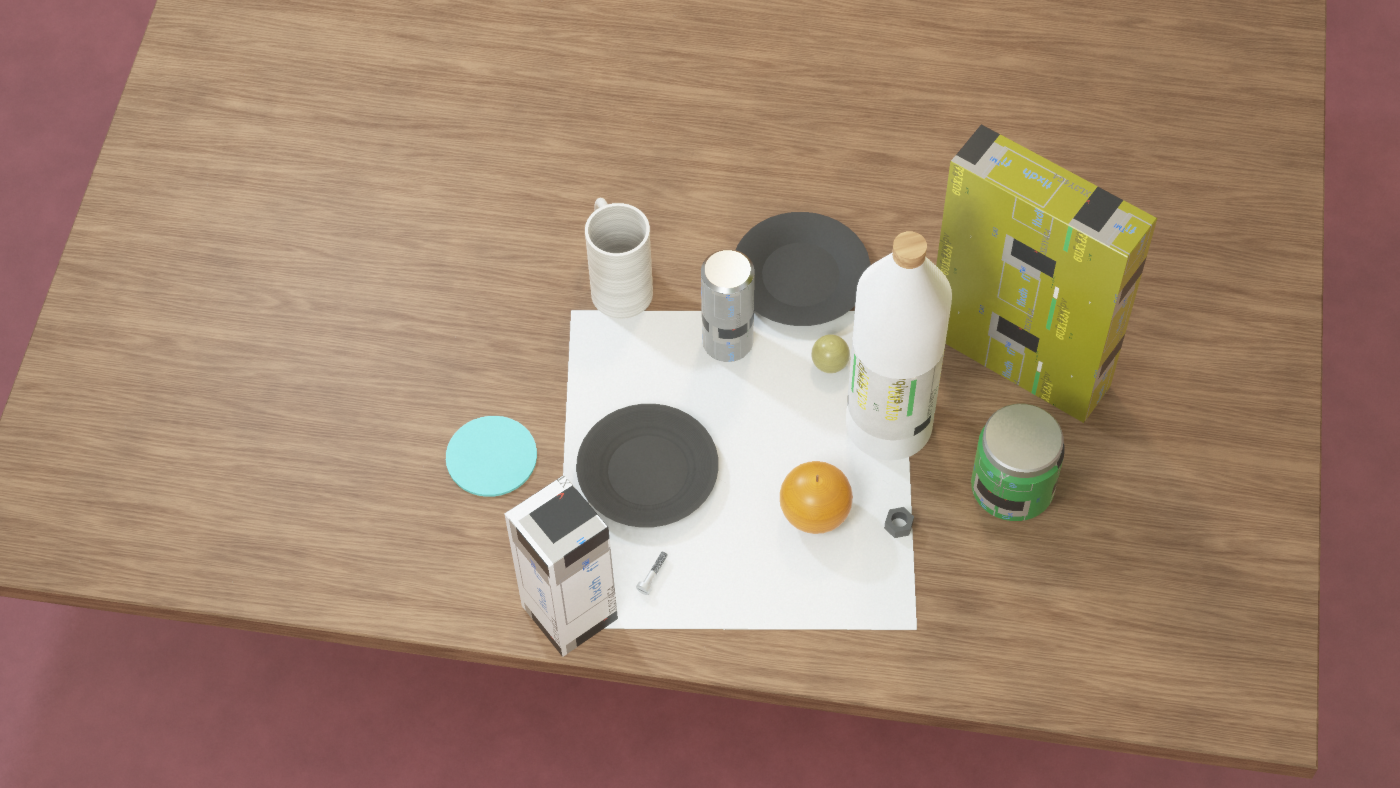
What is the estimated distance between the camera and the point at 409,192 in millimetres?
2388

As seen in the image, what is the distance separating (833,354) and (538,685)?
762 mm

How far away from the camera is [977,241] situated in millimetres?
2103

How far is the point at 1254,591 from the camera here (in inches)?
83.66

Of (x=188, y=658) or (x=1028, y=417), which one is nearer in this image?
(x=1028, y=417)

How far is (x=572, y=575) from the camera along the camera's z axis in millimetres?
1979

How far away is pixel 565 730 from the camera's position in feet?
8.997

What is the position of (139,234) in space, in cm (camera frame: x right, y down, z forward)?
(-60.3, -17.1, 236.4)

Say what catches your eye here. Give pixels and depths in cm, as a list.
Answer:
- coaster [491,456]: 221.0 cm
- plate [647,465]: 220.1 cm

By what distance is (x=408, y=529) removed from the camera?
2.173m

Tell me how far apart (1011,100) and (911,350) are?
52.4 cm

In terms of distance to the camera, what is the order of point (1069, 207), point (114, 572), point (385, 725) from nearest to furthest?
point (1069, 207) → point (114, 572) → point (385, 725)

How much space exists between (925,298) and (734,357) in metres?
0.318

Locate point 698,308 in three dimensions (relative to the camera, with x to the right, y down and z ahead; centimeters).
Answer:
(-0.2, -9.0, 230.5)

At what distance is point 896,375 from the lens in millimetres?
2068

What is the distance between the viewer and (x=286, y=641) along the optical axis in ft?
9.223

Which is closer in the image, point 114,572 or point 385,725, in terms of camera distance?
point 114,572

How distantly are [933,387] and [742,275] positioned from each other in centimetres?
21.8
